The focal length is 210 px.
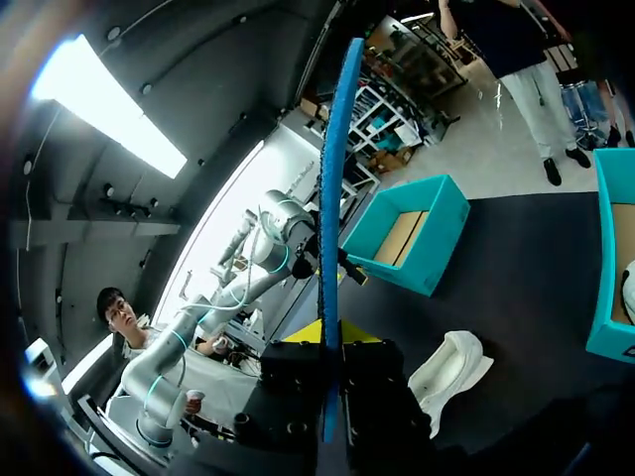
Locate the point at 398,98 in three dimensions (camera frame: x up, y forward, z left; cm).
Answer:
(221.6, 250.4, -98.9)

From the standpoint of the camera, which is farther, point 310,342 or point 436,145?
point 436,145

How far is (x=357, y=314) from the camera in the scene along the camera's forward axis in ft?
2.256

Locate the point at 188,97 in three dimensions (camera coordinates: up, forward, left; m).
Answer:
(2.156, 1.921, 2.139)

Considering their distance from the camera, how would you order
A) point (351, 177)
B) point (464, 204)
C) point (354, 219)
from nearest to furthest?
point (464, 204)
point (354, 219)
point (351, 177)

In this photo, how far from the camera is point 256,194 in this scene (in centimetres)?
444.8

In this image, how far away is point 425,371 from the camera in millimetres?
287

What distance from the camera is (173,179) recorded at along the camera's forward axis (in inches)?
123.94

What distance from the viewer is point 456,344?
0.811 feet

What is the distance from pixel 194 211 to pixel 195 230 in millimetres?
453

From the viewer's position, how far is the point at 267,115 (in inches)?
169.68

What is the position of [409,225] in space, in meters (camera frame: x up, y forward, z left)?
(0.069, 0.738, -0.281)

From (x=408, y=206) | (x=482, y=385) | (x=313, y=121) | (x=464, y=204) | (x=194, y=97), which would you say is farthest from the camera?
(x=313, y=121)

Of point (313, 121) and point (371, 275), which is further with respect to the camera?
point (313, 121)

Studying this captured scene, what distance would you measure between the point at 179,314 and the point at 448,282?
2.732 feet

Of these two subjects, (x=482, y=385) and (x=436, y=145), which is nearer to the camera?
(x=482, y=385)

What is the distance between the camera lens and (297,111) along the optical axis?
14.782 feet

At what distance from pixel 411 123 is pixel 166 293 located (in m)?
6.261

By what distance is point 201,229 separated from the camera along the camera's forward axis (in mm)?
4121

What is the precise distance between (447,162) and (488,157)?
0.649 metres

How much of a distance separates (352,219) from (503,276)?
1.093 m

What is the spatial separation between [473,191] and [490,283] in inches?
63.92

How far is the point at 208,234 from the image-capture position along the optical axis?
4.199 metres
